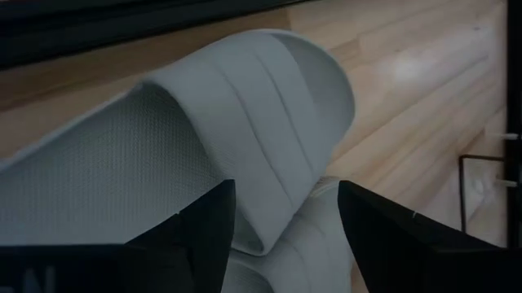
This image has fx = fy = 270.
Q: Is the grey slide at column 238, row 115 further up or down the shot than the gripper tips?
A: Up.
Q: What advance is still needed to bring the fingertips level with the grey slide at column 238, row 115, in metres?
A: 0.011 metres.
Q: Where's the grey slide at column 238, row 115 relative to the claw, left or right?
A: Left.
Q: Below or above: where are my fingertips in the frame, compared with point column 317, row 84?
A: Below.
